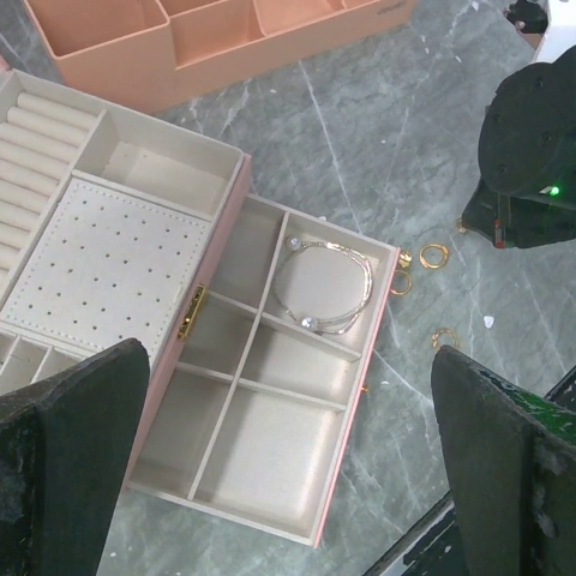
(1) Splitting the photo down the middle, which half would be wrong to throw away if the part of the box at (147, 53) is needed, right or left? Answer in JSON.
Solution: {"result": "left"}
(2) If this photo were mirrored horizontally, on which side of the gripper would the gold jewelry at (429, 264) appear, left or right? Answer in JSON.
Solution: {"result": "left"}
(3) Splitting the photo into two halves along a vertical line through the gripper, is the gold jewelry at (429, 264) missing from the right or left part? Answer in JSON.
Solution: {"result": "left"}
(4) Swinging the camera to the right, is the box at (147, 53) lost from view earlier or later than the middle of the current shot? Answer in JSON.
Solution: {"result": "earlier"}
